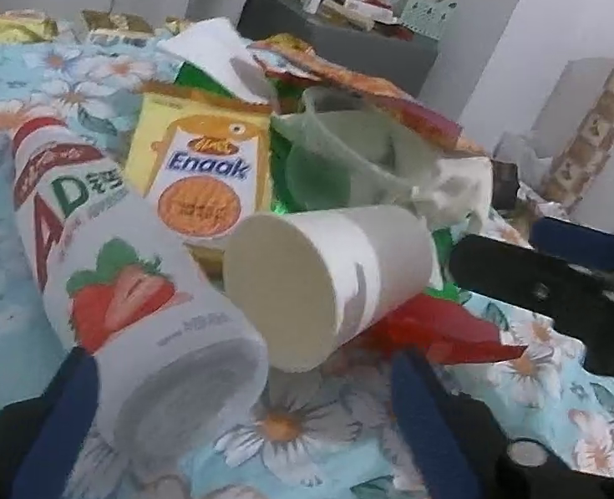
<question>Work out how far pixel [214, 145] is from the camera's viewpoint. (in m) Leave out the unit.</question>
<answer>0.275</answer>
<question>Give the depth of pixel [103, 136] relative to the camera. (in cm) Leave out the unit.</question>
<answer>31.6</answer>
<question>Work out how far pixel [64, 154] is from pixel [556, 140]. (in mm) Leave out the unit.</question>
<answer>2045</answer>
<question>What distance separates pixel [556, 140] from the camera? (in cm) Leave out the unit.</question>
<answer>187.5</answer>
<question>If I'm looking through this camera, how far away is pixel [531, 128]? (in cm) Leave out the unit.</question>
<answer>194.2</answer>
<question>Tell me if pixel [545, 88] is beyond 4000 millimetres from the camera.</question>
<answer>No</answer>
